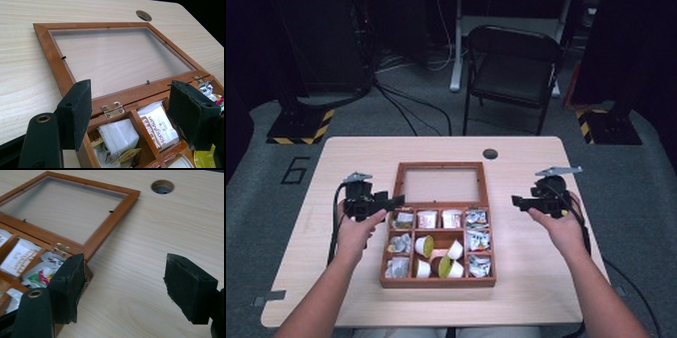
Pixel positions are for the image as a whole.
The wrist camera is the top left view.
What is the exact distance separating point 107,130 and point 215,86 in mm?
222

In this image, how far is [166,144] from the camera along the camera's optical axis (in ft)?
0.602

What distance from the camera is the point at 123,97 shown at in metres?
0.185

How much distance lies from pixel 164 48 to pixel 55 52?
0.854 ft

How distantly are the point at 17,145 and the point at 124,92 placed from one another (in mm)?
139

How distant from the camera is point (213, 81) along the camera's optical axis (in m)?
0.267

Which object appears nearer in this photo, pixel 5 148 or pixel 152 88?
pixel 5 148

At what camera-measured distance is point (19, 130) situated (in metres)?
0.174

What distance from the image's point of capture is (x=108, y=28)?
1.028 ft

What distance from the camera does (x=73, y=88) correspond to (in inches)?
3.58

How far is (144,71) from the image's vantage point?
29.4 cm

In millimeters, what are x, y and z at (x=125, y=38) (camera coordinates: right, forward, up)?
(29, 334, 101)

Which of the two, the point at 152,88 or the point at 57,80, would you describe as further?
the point at 152,88

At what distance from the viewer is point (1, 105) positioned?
0.597ft

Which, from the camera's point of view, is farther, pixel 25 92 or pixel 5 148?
pixel 25 92

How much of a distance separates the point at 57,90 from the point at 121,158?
4.89 inches

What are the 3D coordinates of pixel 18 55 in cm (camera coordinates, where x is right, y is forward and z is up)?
(-13.7, 22.7, 4.3)

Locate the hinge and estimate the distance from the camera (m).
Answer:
(113, 109), 0.169 m
